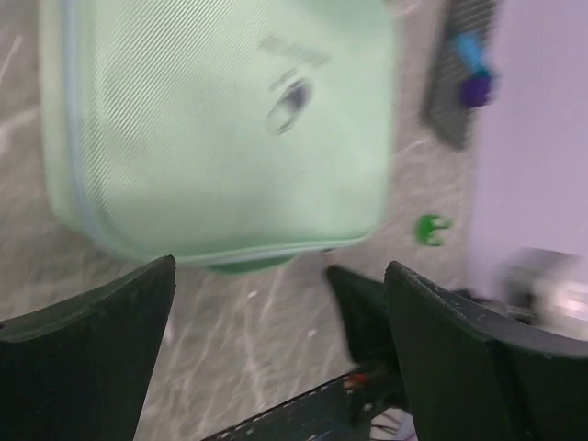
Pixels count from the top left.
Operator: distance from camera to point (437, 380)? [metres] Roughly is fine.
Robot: Approx. 0.09 metres.
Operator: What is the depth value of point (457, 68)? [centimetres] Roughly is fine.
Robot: Approx. 56 centimetres.
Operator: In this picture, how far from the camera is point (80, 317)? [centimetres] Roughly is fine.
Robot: Approx. 8 centimetres.
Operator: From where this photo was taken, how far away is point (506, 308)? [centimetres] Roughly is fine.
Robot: Approx. 18 centimetres.
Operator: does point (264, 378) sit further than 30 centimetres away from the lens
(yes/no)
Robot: Yes.
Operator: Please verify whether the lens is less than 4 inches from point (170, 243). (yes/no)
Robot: No.
